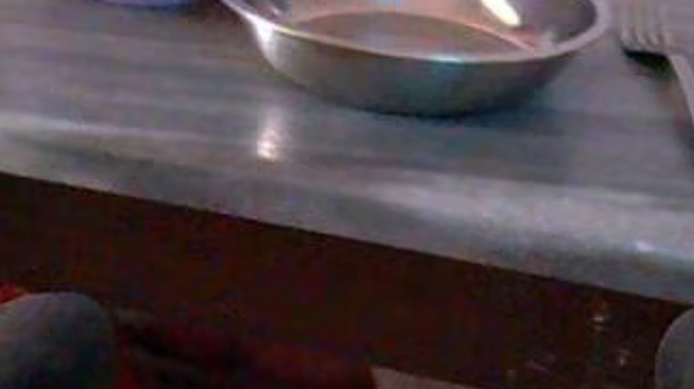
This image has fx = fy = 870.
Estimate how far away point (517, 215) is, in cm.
25.1
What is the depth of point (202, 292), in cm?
29.3
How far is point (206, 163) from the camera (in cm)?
26.3
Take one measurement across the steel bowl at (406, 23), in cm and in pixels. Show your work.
Real span ≈ 12.4 cm
Endpoints: (239, 15), (606, 34)
Span in pixels = √((606 - 239)² + (34 - 15)²) = 367 px
